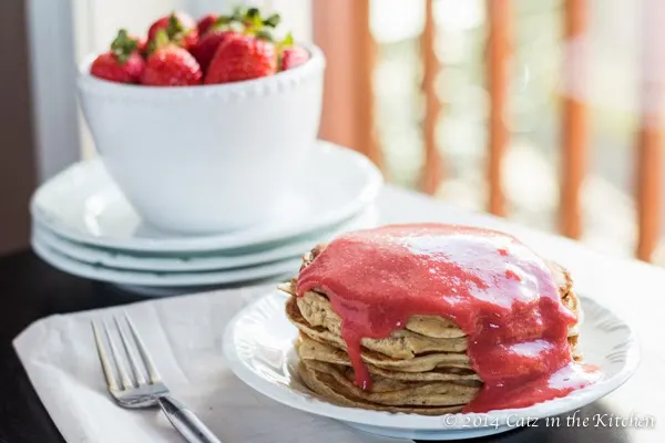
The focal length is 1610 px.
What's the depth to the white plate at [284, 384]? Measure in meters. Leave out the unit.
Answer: 0.789
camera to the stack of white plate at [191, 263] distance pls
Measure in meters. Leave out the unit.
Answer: 0.969
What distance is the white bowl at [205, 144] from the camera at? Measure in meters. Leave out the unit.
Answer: 0.981
